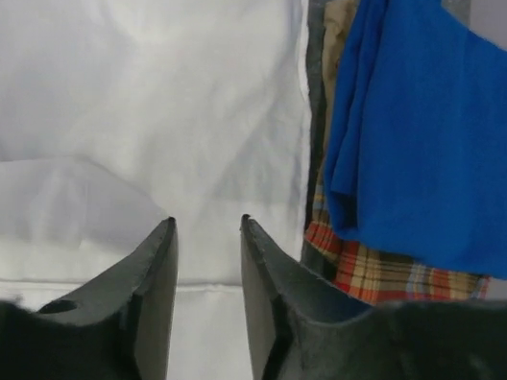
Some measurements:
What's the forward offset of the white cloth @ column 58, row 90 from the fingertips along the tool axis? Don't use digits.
one hundred forty-two millimetres

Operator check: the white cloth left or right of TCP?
left

